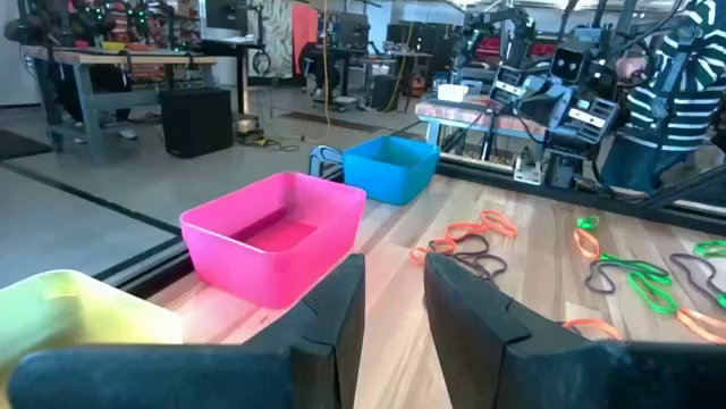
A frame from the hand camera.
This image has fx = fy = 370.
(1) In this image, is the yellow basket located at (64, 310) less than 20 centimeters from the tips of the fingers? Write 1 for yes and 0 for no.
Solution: 0
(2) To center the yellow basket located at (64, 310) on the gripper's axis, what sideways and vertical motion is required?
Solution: It's 21.9 centimeters left and 9.7 centimeters down in the gripper's frame.
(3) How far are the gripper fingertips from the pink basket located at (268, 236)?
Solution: Close to 37.0 centimeters.
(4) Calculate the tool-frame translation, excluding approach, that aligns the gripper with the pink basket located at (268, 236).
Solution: The alignment correction needed for the pink basket located at (268, 236) in gripper coordinates is 13.2 centimeters left and 13.4 centimeters down.
